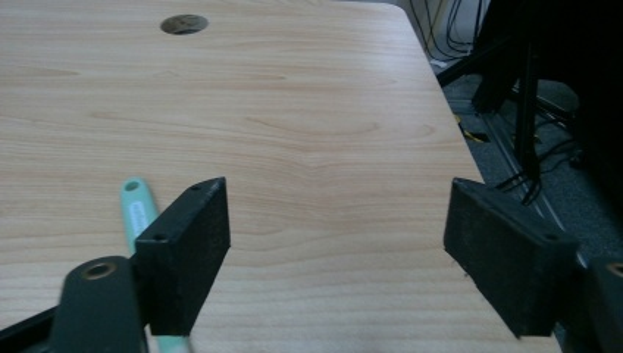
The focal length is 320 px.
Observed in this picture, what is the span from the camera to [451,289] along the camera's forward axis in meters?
0.156

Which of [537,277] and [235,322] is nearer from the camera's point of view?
[537,277]

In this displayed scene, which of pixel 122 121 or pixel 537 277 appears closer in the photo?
pixel 537 277

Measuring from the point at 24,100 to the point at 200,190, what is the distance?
0.251m

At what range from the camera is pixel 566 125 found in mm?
999

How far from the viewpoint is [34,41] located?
0.984 ft

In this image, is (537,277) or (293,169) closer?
(537,277)

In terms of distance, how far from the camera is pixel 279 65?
0.289m

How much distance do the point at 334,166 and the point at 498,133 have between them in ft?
3.622

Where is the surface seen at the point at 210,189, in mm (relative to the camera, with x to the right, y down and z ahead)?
(-27, 4, 87)

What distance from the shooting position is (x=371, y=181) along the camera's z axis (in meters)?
0.201

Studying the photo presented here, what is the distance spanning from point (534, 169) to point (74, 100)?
1098 mm

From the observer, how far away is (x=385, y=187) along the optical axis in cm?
19.8

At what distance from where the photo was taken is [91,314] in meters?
0.052

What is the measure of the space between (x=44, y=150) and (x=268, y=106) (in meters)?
0.151

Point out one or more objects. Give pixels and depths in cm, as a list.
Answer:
- teal handle (137, 211): 17.1 cm

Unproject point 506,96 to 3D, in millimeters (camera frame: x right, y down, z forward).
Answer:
(679, -277, 1103)

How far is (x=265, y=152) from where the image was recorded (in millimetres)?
214
